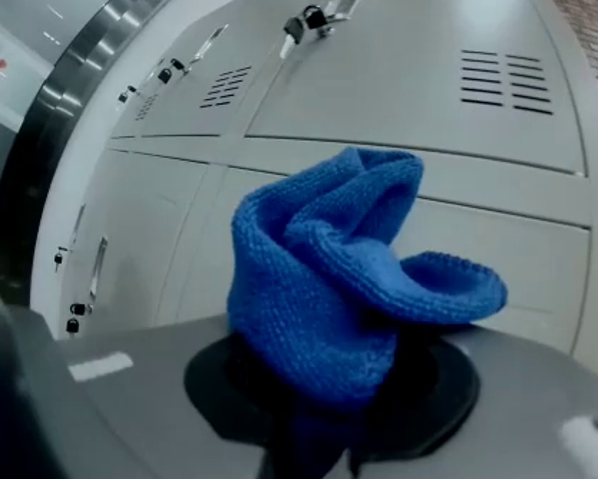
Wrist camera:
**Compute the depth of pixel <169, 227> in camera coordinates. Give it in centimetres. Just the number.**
21.2

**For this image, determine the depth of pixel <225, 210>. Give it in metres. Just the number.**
0.175

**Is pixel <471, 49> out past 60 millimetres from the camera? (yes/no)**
Yes.

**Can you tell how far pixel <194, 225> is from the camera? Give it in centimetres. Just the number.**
19.2

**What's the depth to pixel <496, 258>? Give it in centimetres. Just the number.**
8.2

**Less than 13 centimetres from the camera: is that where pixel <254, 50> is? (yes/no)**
No.

